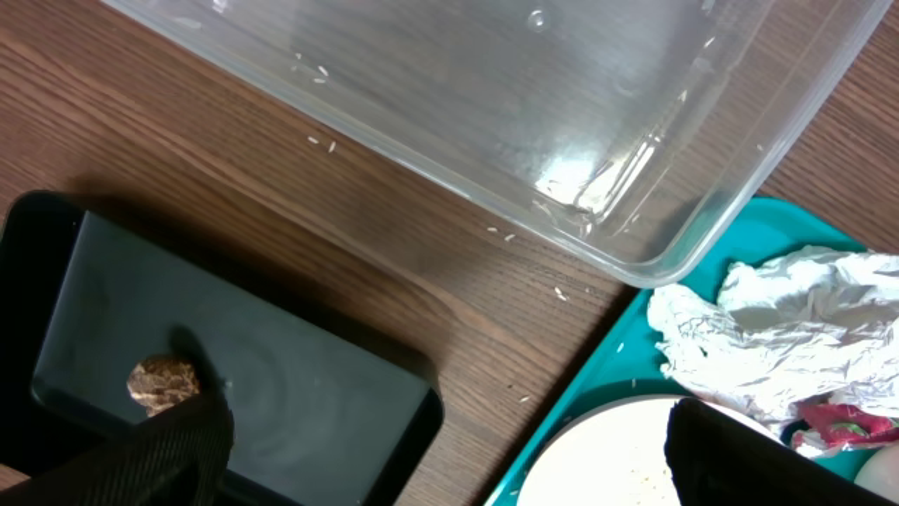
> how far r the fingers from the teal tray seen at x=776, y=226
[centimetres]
26.1 cm
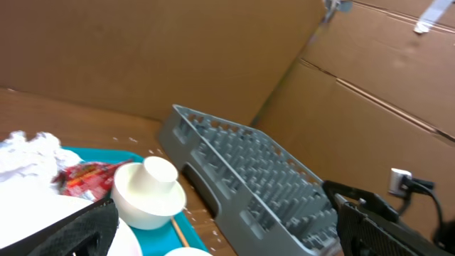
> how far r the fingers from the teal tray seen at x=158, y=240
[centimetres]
30.7 cm
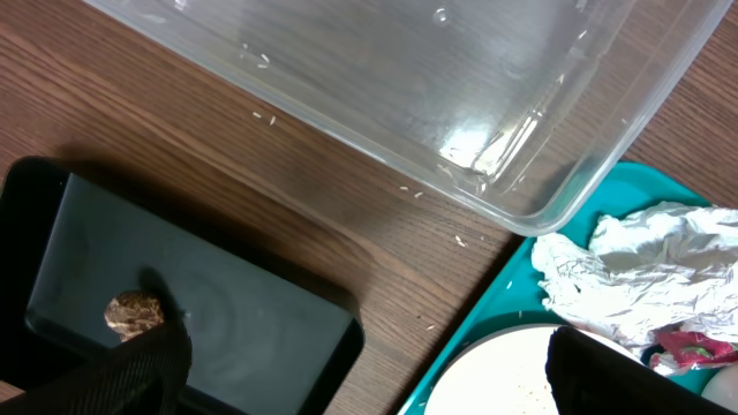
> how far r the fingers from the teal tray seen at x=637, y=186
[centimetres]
26.1 cm
